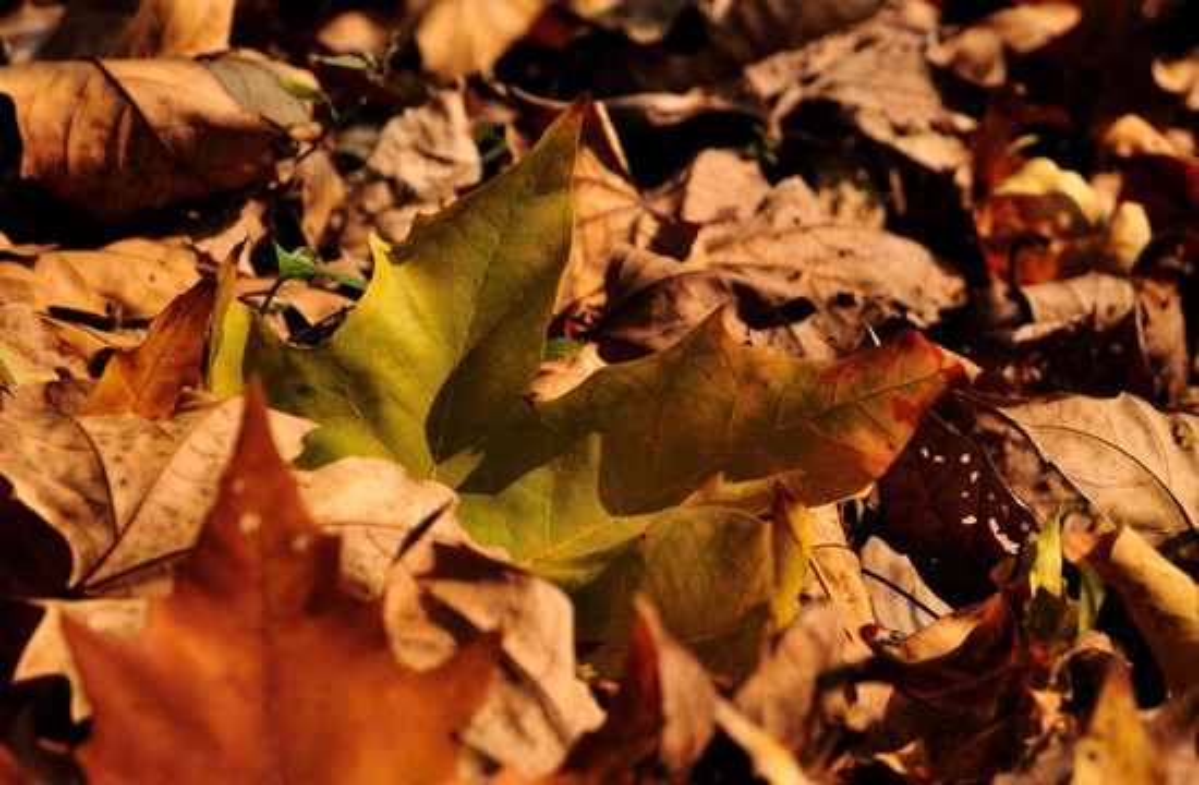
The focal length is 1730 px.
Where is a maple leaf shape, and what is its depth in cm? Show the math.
Location: (591, 437)
Edge pixels: (219, 306), (846, 496)
Apparent size = sqrt((846 - 219)^2 + (496 - 306)^2) = 655 px
True size ≈ 12.2 cm
Depth = focal length * true size / apparent size = 1730 * 12.2 / 655 = 32.2 cm
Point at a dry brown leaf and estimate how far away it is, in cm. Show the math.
Location: (779, 280)
Edge pixels: (609, 293), (958, 275)
Apparent size = sqrt((958 - 609)^2 + (293 - 275)^2) = 349 px
True size ≈ 9.0 cm
Depth = focal length * true size / apparent size = 1730 * 9.0 / 349 = 44.6 cm
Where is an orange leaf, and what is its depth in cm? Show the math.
Location: (158, 360)
Edge pixels: (112, 413), (214, 284)
Apparent size = sqrt((214 - 112)^2 + (413 - 284)^2) = 164 px
True size ≈ 3.1 cm
Depth = focal length * true size / apparent size = 1730 * 3.1 / 164 = 32.7 cm
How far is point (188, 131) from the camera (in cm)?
41.5
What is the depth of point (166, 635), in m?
0.250
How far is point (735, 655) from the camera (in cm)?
29.3
